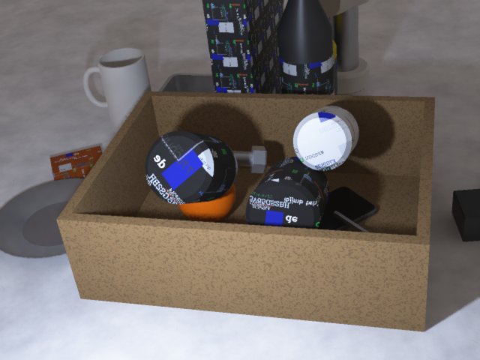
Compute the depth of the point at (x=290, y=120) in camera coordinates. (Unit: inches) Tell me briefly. About 39.6 in from the camera.
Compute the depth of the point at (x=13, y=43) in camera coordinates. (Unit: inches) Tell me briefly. About 61.5 in from the camera.
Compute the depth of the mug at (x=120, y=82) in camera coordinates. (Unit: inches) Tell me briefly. About 45.6 in from the camera.
